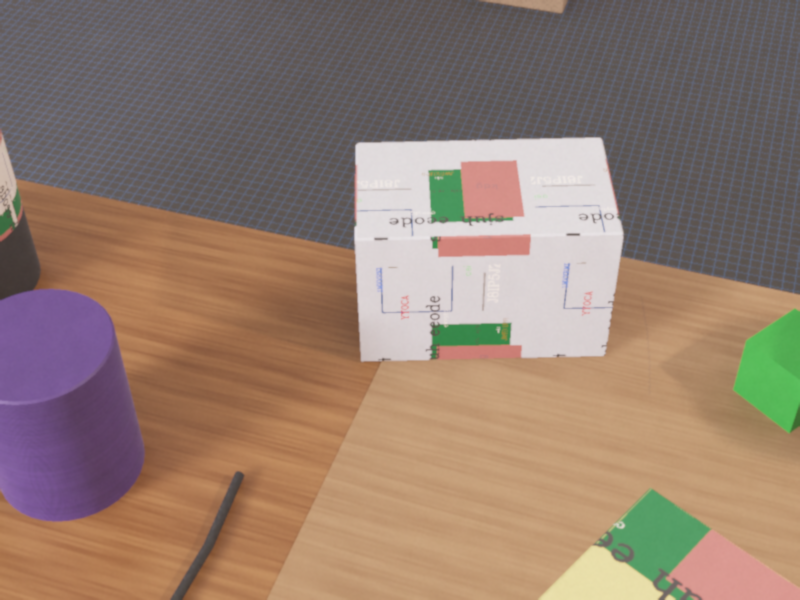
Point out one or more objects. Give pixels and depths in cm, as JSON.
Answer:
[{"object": "cylinder", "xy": [64, 407], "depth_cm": 45.7}]

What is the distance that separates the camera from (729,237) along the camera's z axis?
1855mm

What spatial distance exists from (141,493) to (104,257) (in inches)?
5.97

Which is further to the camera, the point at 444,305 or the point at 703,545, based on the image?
the point at 444,305

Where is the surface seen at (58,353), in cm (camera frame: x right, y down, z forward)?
(-13.0, 2.0, 46.6)

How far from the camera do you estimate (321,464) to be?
0.520m

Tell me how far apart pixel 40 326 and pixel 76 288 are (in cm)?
12.5

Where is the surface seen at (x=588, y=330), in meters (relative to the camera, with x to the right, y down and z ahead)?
(0.084, 0.014, 0.549)

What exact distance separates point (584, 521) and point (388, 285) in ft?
0.421

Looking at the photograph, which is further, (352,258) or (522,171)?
(352,258)

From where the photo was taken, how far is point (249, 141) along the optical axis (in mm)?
2042

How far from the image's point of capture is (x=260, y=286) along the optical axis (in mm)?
599

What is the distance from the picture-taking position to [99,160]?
6.595ft

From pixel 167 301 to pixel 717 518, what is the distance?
0.273m

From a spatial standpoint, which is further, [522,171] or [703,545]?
[522,171]

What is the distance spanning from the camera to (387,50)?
87.85 inches

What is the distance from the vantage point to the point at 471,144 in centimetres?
55.3

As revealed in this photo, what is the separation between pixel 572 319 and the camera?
21.42 inches
